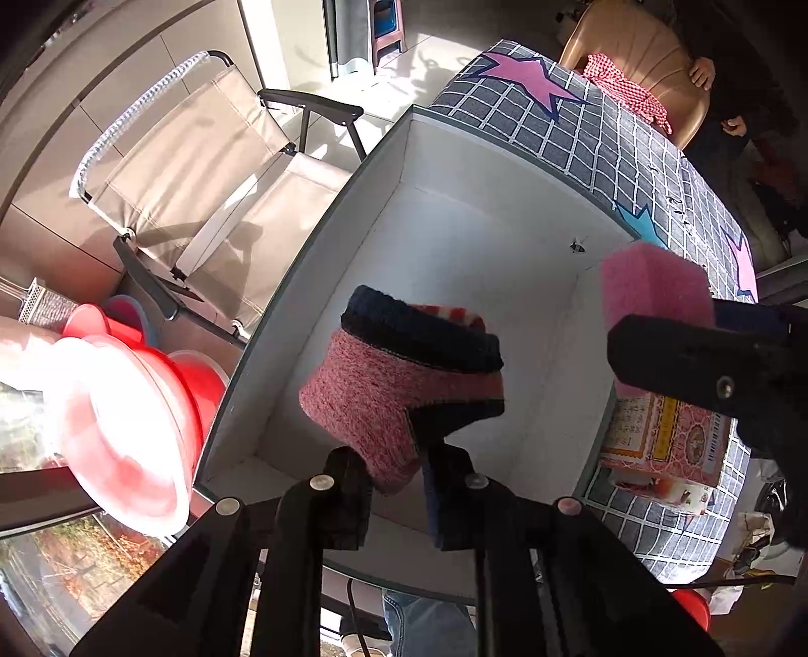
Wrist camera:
### The knit sock width, in inches? A rough figure will do. Write numbers in words.
two inches

